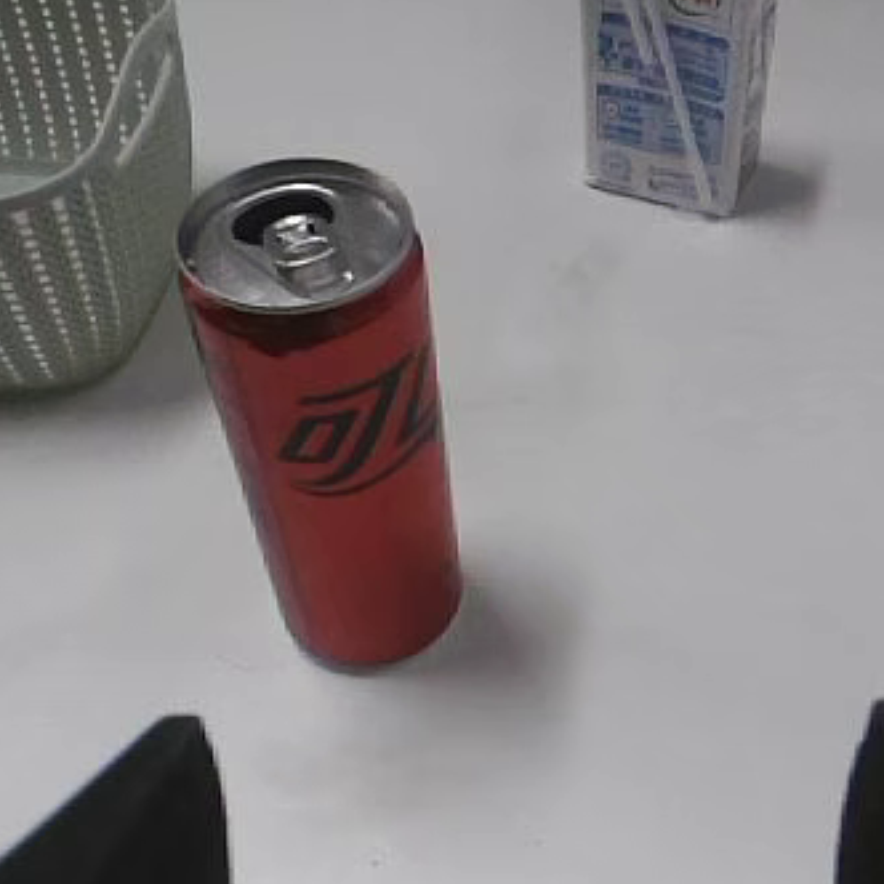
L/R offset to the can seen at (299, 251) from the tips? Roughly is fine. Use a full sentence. To line the gripper up with the can seen at (299, 251), it needs to move 5 centimetres to the left.
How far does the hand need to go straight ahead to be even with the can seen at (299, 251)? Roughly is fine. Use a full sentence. Counting only the direction the gripper points, the can seen at (299, 251) is ahead of the jaw tips by 19 centimetres.
